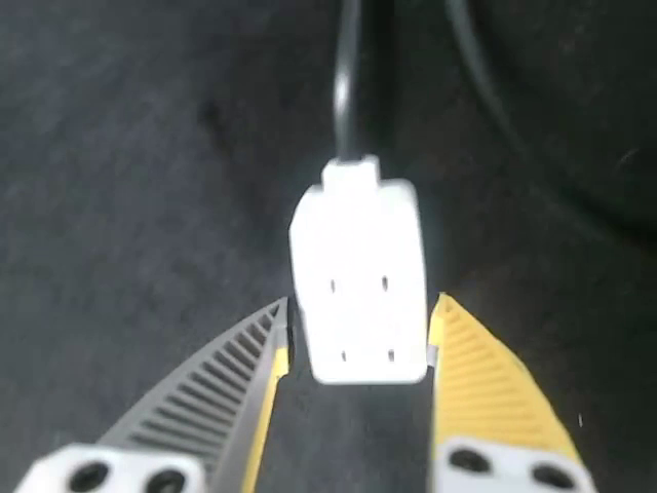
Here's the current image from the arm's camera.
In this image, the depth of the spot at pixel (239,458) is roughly 8.5 centimetres.
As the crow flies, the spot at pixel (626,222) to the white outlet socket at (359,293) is 7.9 centimetres.
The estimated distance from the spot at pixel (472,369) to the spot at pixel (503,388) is 0.8 centimetres.
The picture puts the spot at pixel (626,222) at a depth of 12.6 centimetres.
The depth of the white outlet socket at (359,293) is 10.5 centimetres.
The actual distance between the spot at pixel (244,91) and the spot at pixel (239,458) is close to 8.1 centimetres.
